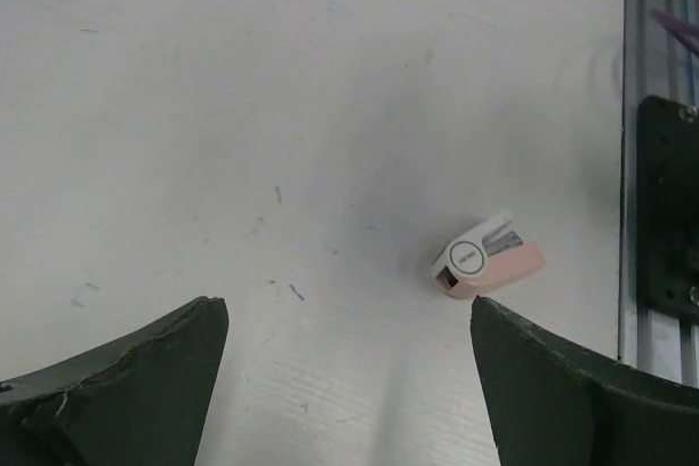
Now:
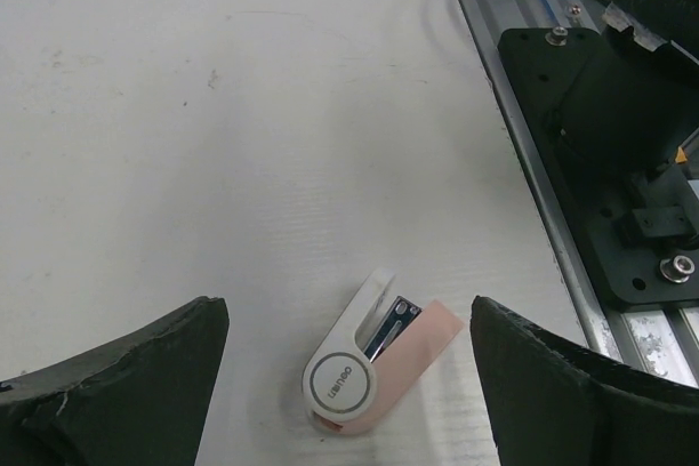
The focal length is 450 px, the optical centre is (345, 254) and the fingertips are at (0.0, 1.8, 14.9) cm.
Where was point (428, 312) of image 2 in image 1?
[527, 246]
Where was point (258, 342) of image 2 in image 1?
[415, 226]
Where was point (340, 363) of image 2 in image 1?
[470, 248]
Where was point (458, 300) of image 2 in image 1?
[547, 250]
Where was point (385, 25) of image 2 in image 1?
[560, 60]
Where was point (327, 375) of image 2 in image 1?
[460, 251]
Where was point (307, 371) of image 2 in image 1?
[450, 244]
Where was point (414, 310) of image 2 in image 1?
[519, 241]
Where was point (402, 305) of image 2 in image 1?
[513, 235]
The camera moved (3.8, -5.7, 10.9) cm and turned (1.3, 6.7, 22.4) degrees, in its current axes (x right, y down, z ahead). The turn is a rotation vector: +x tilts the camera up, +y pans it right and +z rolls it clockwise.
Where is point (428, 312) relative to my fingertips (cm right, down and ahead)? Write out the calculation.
Same point in image 1: (527, 246)
Lens distortion: small
With the camera's turn undone = (527, 246) rotated by (-1.3, -6.7, -22.4) degrees = (455, 200)
Parallax in y = 200 - 312 = -112 px
Pixels from centre = 200 - 254 = -54 px
Depth = (focal length · move down - pixels from centre · move ahead) / parallax = (450 · (-5.7) - (-54) · 10.9) / (-112) = (-2565 - (-588.6)) / (-112) = -1976.4 / (-112) = 17.6 cm
Right of the camera = (x - centre x) · depth / focal length = (428 - 345) · 17.6 / 450 = 3.2 cm
Down from the camera = (y - centre y) · depth / focal length = (312 - 254) · 17.6 / 450 = 2.3 cm
Offset = (right, down, depth) - fingertips = (3.2, 2.3, 17.6) - (0.0, 1.8, 14.9) = (3.2, 0.5, 2.7) cm
Is that point where the fingertips would close? no
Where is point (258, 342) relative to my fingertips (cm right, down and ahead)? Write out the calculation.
Same point in image 1: (415, 226)
Lens distortion: small
With the camera's turn undone = (415, 226) rotated by (-1.3, -6.7, -22.4) degrees = (349, 222)
Parallax in y = 222 - 342 = -120 px
Pixels from centre = 222 - 254 = -32 px
Depth = (focal length · move down - pixels from centre · move ahead) / parallax = (450 · (-5.7) - (-32) · 10.9) / (-120) = (-2565 - (-348.8)) / (-120) = -2216.2 / (-120) = 18.5 cm
Right of the camera = (x - centre x) · depth / focal length = (258 - 345) · 18.5 / 450 = -3.6 cm
Down from the camera = (y - centre y) · depth / focal length = (342 - 254) · 18.5 / 450 = 3.6 cm
Offset = (right, down, depth) - fingertips = (-3.6, 3.6, 18.5) - (0.0, 1.8, 14.9) = (-3.6, 1.8, 3.6) cm
Is that point where the fingertips would close? no
